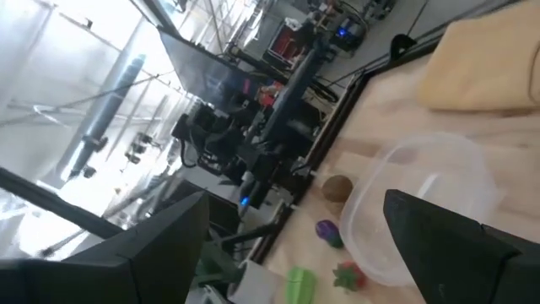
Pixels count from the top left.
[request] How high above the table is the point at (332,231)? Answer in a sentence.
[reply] It's 2.3 cm up.
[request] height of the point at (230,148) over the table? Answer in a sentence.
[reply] Its height is 23.5 cm.
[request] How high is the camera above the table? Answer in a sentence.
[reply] It's 24.3 cm up.
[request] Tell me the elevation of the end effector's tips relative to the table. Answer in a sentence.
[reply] The drop is 20.9 cm.
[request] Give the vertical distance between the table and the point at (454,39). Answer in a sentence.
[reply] Its height is 4.4 cm.
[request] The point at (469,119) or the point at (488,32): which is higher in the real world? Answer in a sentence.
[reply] It's the point at (488,32).
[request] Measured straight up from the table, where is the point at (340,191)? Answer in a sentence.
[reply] It's 2.5 cm up.
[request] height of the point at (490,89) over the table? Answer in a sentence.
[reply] It's 2.6 cm up.
